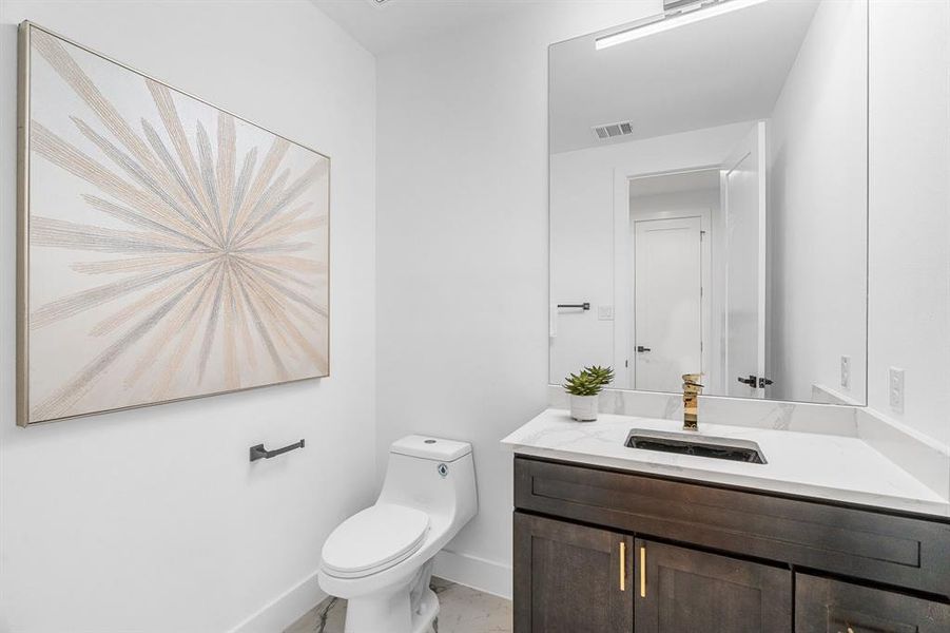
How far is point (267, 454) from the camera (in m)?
1.728
